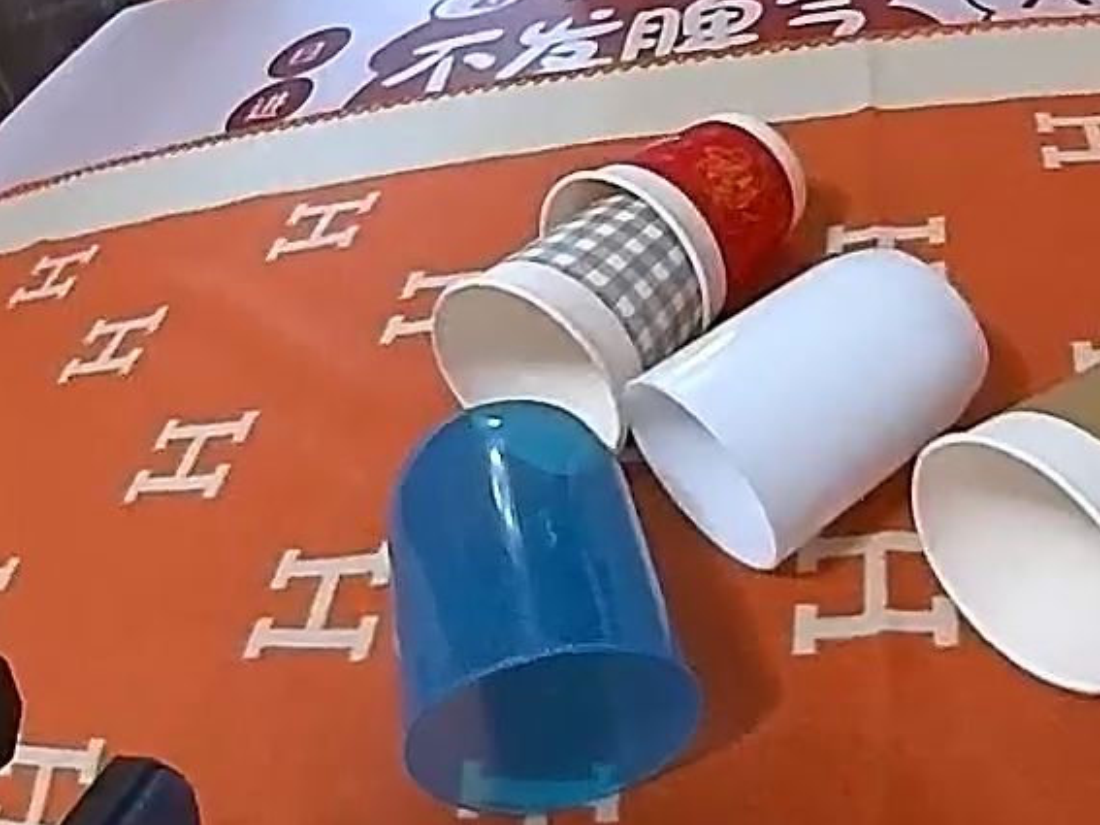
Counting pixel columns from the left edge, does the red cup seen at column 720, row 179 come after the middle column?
yes
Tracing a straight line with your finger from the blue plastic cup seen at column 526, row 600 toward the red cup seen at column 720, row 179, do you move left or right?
right
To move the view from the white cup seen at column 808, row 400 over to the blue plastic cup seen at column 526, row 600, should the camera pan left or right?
left
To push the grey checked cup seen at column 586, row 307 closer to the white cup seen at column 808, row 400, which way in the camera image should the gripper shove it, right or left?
right
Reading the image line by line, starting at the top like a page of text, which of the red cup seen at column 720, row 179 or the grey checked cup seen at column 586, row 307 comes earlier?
the red cup
